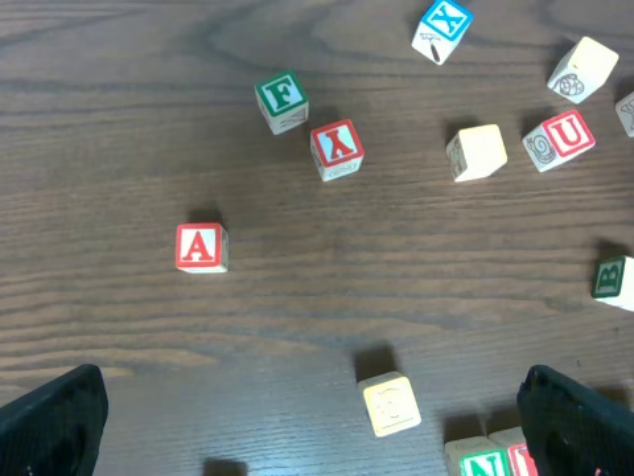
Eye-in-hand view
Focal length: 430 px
the red-lettered cube @ x=202, y=253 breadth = 34 mm
the green-faced cube @ x=281, y=94 span across = 34 mm
the red-lettered cube @ x=202, y=253 range from camera = 286 mm
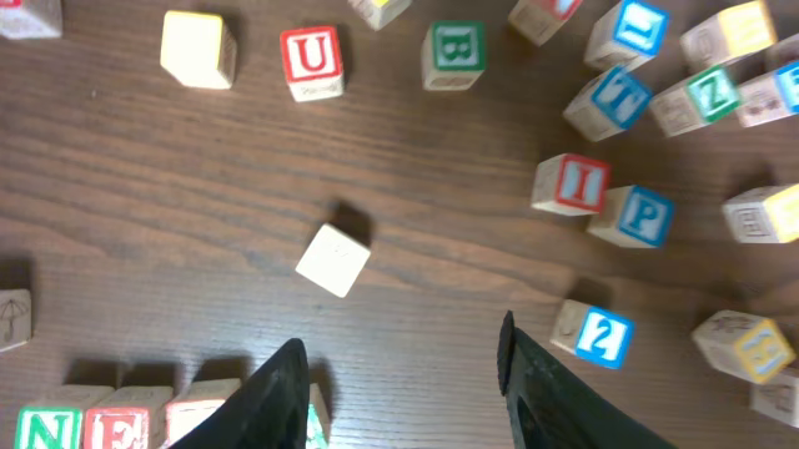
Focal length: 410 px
the green-faced cube @ x=703, y=99 range from camera = 246 mm
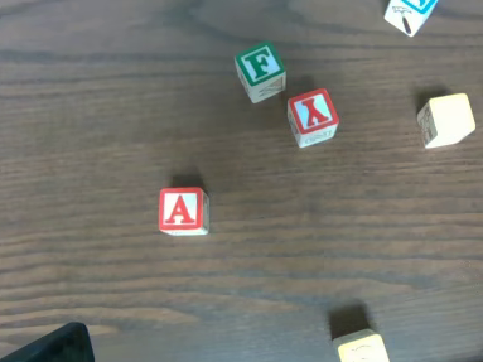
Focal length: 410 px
the green-lettered cube @ x=260, y=64 range from camera = 311 mm
